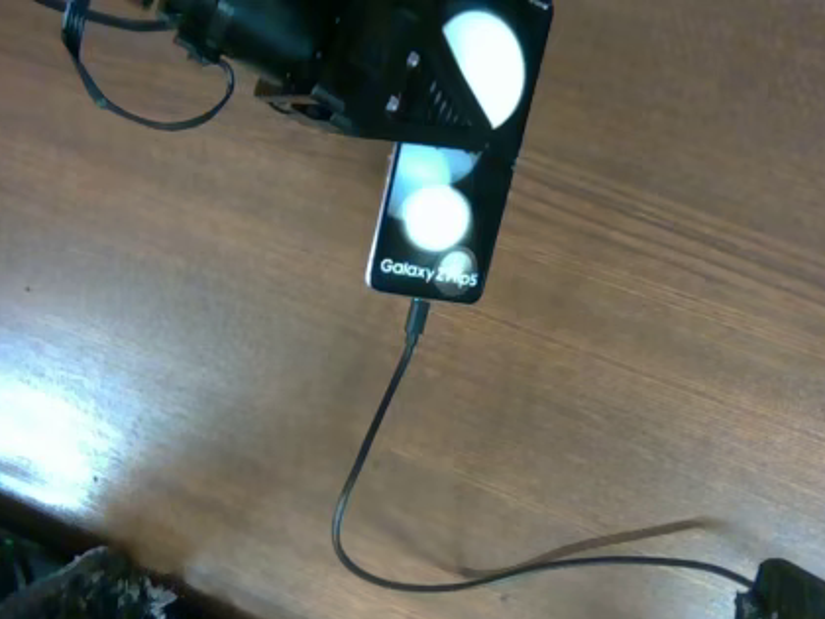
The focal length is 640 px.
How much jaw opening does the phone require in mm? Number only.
63
